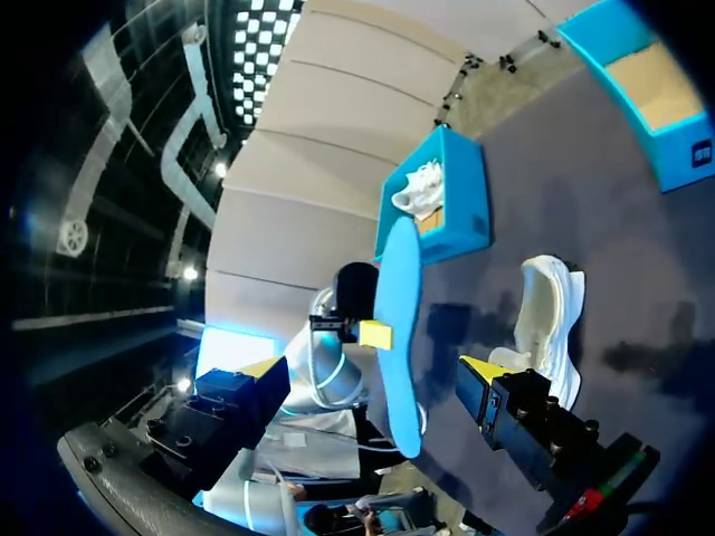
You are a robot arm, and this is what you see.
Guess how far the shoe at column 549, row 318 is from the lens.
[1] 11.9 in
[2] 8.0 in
1

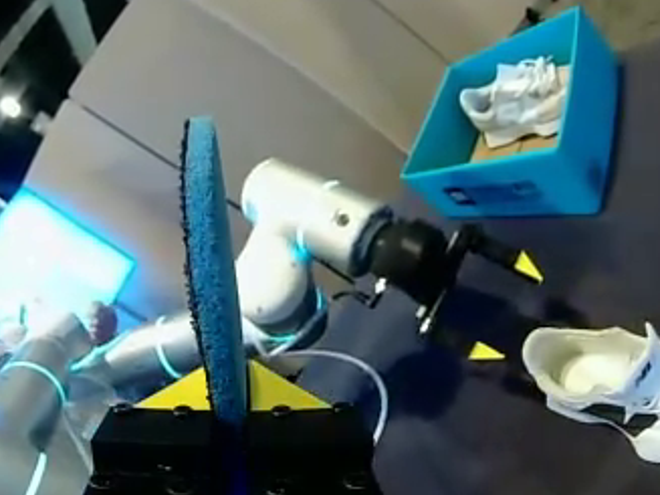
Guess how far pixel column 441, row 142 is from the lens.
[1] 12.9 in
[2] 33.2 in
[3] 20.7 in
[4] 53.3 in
2

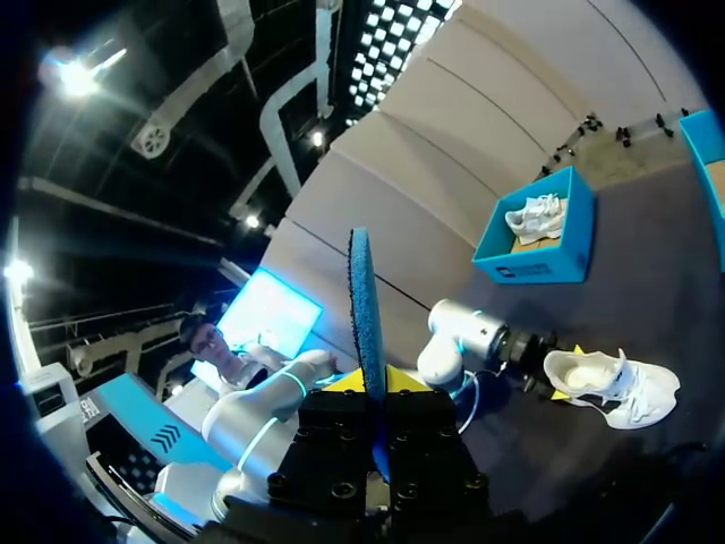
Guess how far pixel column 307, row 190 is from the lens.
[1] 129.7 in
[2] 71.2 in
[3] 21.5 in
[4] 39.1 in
2

